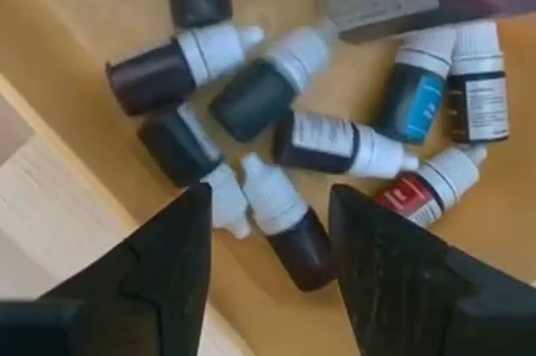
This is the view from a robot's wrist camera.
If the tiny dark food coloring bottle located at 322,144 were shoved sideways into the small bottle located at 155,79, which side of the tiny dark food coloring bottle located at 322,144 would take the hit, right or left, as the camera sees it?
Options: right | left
left
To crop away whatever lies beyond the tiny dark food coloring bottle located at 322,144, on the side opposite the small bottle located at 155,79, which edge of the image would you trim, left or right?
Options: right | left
right
